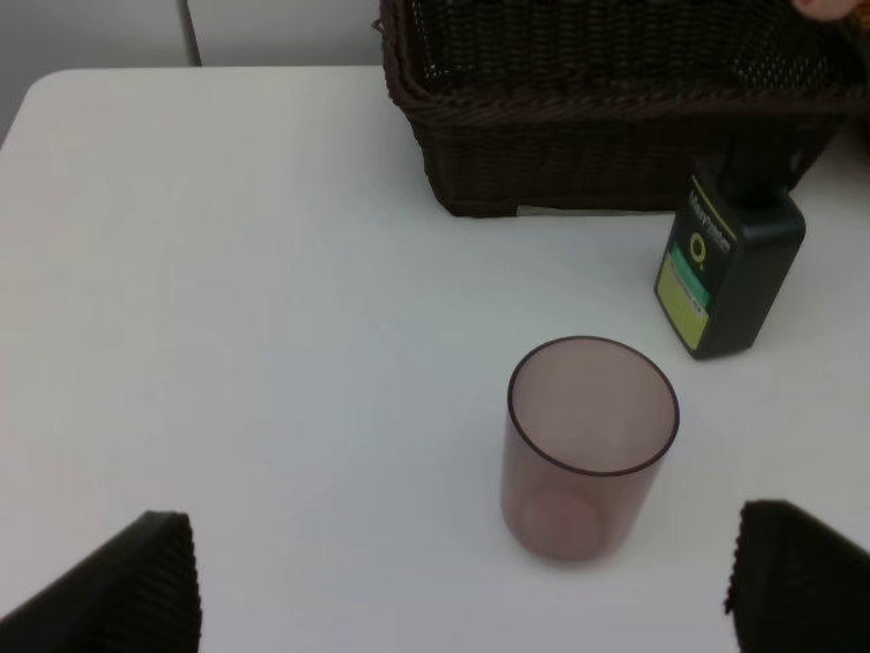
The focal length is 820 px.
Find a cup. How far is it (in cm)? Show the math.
Position in the image: (593, 408)
Edges: (582, 560), (598, 338)
Apparent size = √((598 − 582)² + (560 − 338)²) = 223 px
True size ≈ 10.0 cm
Distance from the camera = focal length × true size ÷ apparent size = 820 × 10.0 ÷ 223 = 36.8 cm
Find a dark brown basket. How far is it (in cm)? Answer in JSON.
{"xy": [558, 102], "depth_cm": 45.3}
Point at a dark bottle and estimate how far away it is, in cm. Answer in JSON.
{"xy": [738, 231], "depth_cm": 39.1}
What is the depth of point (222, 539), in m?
0.384
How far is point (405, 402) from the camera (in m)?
0.439
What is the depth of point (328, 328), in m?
0.471
